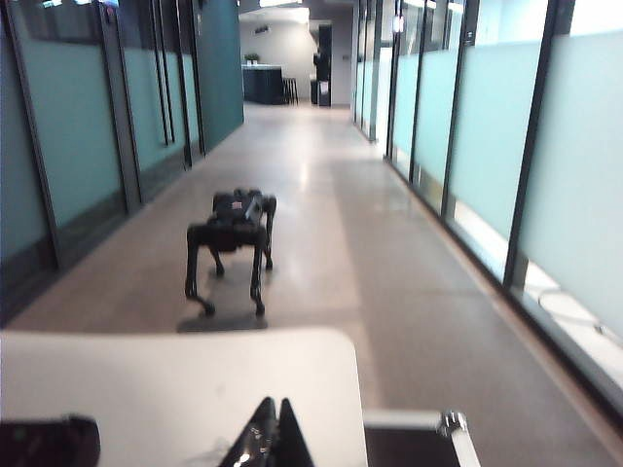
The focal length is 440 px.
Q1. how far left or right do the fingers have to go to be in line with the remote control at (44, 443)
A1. Seen from the wrist camera, the remote control at (44, 443) is offset from the fingertips by 24.3 cm left.

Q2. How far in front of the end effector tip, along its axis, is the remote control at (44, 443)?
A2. Counting only the direction the gripper points, the remote control at (44, 443) is ahead of the jaw tips by 17.6 cm.

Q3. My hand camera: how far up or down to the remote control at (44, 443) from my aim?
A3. The vertical component of the remote control at (44, 443)'s offset from the gripper axis, in the wrist image, is 29.3 cm down.

